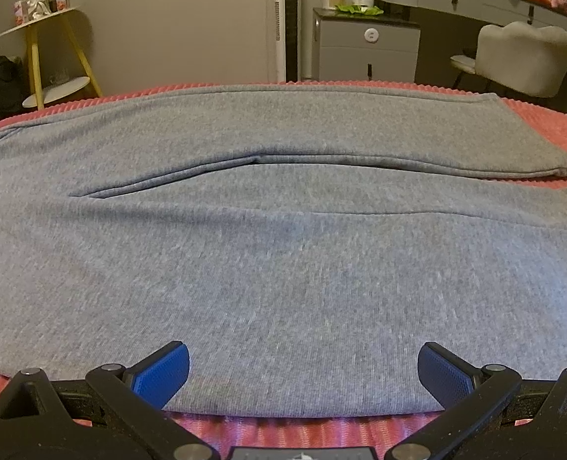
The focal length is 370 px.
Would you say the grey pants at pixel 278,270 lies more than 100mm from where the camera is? Yes
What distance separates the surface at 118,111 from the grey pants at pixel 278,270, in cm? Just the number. 40.3
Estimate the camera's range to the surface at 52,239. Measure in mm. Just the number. 301
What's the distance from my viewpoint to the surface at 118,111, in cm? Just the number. 50.9
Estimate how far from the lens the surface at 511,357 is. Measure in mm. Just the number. 199
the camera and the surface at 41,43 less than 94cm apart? No
